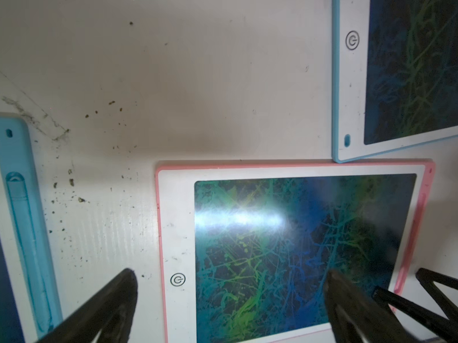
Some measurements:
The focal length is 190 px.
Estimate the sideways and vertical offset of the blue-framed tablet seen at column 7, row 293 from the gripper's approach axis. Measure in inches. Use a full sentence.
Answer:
Aligning the claw with the blue-framed tablet seen at column 7, row 293 in the gripper frame takes 6.5 inches left and 2.1 inches down.
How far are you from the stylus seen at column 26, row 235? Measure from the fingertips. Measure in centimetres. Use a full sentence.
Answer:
The stylus seen at column 26, row 235 is located 15.1 centimetres from the end effector's fingertips.
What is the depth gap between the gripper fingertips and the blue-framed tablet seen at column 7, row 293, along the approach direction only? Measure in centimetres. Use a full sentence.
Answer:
Projected onto the approach axis, the distance from the fingertips to the blue-framed tablet seen at column 7, row 293 comes to 2.6 centimetres.
